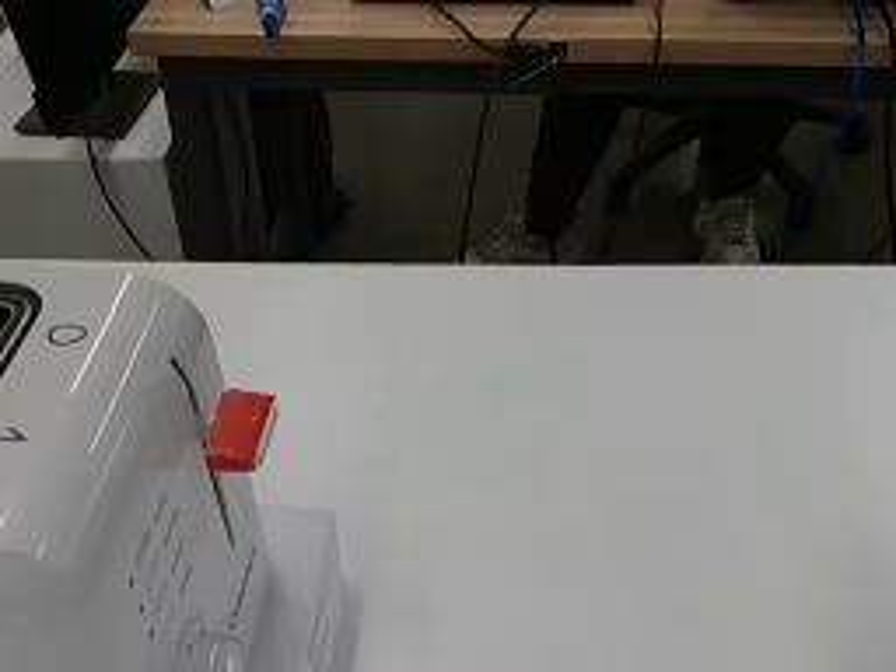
[request] How far does the red lever lie from the point of view of this shot? Roughly is fine.
[reply] roughly 0.39 m
[request] Check whether the width of the red lever is under 0.035 m. Yes or no?
[reply] yes
